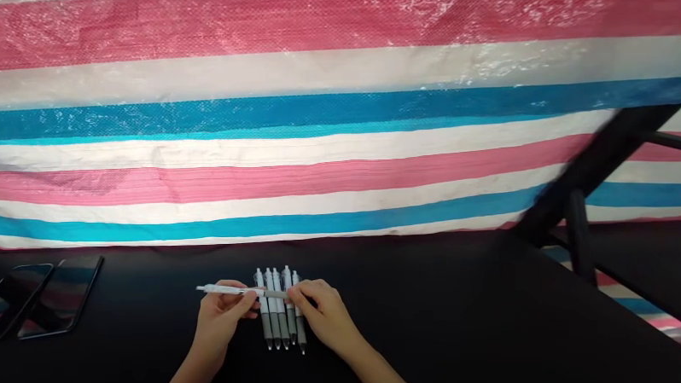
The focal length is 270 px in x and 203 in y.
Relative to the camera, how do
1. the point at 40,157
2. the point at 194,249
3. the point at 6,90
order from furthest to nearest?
the point at 194,249, the point at 40,157, the point at 6,90

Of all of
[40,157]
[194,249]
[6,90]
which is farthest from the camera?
[194,249]

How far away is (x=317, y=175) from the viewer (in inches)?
15.50

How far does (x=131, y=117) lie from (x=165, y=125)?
41mm

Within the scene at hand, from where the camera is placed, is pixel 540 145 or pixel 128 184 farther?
pixel 540 145

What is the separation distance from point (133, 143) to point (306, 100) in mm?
237

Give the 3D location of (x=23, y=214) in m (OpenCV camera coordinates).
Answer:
(-0.498, 0.061, 0.311)

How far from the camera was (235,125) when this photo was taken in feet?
0.944

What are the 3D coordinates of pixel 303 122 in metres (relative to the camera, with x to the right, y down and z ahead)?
(-0.039, -0.107, 0.314)

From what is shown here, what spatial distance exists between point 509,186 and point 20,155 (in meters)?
0.798

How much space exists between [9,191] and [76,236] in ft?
0.507

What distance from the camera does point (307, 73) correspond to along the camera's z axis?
0.273 m

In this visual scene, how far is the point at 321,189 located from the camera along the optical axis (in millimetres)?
418

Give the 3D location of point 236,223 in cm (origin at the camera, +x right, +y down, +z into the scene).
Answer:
(-17.1, 7.4, 44.2)

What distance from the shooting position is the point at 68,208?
0.313 metres

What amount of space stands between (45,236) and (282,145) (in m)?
0.488

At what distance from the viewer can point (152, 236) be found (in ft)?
1.344

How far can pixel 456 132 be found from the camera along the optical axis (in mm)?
419

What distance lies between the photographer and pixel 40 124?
220mm

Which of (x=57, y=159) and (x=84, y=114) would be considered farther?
(x=57, y=159)

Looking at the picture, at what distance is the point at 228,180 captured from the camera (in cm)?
35.7

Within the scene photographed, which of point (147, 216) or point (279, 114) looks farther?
point (147, 216)

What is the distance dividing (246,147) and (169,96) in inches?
4.84
